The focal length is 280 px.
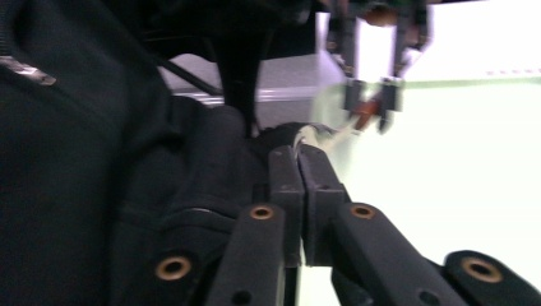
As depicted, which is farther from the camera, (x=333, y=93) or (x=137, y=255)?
(x=333, y=93)

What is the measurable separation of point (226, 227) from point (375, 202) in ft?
0.431

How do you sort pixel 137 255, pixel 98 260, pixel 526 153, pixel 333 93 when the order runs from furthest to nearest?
pixel 333 93 > pixel 526 153 > pixel 137 255 > pixel 98 260

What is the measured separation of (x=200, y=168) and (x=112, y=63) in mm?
136

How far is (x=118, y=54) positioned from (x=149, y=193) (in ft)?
0.490

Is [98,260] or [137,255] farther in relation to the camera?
[137,255]

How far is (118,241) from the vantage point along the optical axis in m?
0.227

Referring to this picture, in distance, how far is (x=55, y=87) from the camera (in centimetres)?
20.7

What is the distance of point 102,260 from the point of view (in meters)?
0.211

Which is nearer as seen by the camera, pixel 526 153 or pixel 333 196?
pixel 333 196

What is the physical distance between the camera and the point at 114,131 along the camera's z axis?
23.4cm

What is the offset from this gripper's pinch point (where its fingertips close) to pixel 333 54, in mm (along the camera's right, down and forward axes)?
(41, -83, 103)

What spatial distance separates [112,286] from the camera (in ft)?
0.698

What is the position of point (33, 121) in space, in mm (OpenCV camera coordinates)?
(-162, -21, 189)

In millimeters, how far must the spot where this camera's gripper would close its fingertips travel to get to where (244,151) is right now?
206

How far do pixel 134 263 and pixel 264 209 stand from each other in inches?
7.86

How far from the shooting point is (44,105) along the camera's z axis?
19.6cm

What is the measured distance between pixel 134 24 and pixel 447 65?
15.44 inches

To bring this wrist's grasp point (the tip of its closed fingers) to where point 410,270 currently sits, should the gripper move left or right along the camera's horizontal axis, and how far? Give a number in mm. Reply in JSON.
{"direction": "right", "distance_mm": 17}

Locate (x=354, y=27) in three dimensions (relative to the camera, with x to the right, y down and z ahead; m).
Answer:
(0.063, -0.094, 0.207)

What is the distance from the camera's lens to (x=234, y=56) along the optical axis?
0.457m

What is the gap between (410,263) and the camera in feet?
0.175

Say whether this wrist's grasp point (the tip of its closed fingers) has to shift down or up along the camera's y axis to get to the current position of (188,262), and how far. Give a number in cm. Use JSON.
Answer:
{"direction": "down", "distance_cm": 1.7}

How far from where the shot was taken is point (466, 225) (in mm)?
219

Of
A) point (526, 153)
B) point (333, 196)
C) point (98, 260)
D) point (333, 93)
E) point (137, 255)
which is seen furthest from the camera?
point (333, 93)

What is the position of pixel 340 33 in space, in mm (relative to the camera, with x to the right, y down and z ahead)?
(53, -90, 210)
